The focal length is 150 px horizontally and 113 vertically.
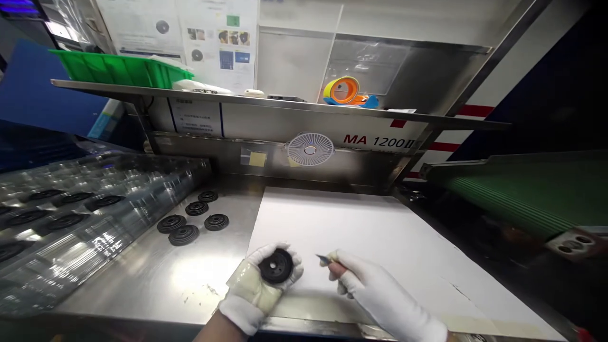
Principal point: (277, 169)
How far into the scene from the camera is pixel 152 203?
1.271 feet

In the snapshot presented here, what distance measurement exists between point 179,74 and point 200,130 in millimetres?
292

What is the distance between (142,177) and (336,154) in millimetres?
917

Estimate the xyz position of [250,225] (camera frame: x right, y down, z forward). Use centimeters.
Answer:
(-7.9, 21.6, 43.1)

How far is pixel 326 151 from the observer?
19.24 inches

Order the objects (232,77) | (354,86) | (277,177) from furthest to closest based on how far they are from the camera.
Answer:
1. (277,177)
2. (232,77)
3. (354,86)

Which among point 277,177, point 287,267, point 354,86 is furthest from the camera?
point 277,177

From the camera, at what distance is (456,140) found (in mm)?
764

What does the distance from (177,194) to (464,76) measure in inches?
39.99

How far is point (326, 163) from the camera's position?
2.872 ft

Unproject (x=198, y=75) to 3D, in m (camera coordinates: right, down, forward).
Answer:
(-0.261, -0.403, 0.484)

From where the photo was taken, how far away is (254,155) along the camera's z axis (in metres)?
0.652

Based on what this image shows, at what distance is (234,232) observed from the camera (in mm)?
402

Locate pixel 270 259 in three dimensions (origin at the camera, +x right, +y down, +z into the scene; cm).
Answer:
(-1.5, 23.0, 28.5)

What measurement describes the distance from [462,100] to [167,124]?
110.8 cm

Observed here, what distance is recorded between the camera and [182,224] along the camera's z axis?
399 mm

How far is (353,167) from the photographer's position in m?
0.886

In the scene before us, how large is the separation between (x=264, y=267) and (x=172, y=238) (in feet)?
0.813

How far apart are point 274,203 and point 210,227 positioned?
221 millimetres

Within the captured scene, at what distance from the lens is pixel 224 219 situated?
42.4cm

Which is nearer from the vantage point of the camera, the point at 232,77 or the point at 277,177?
the point at 232,77
